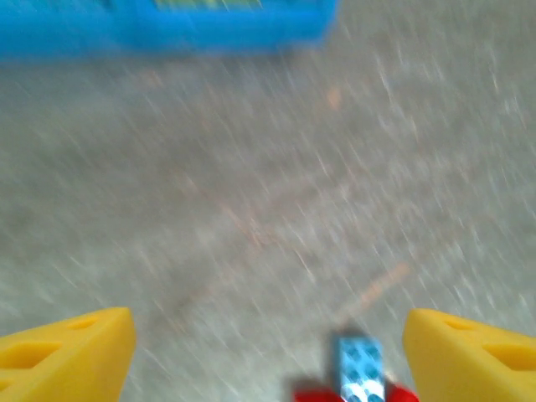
With respect to the gripper tips, the lateral displacement of the light blue lego near (x=362, y=368) is 2.8 inches to the right.
Only counting the approach direction, the light blue lego near (x=362, y=368) is forward of the fingertip plane by 3.8 inches.
For the arm to point straight at the light blue lego near (x=362, y=368), its up/down shift in the gripper's own frame is 5.7 inches down.
